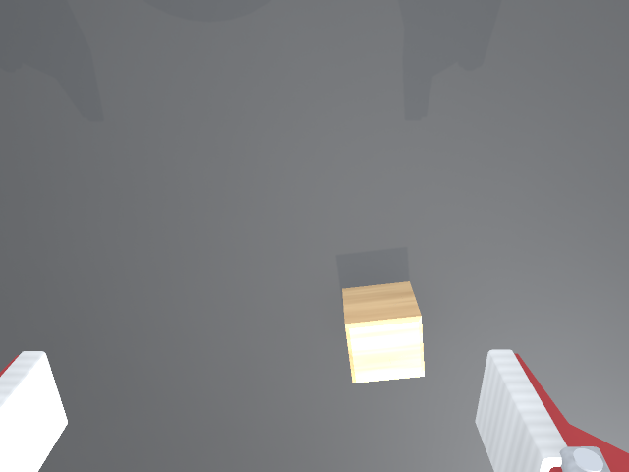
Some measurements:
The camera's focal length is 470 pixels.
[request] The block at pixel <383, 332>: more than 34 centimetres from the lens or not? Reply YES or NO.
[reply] NO.
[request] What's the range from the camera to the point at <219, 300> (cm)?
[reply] 21.4 centimetres.
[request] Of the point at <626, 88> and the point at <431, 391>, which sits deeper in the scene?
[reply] The point at <431, 391>.
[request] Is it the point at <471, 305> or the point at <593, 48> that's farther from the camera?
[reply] The point at <471, 305>.
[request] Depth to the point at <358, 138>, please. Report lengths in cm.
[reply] 18.3 centimetres.
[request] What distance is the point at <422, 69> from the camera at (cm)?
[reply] 17.2 centimetres.
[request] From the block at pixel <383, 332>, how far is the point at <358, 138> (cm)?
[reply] 7.7 centimetres.
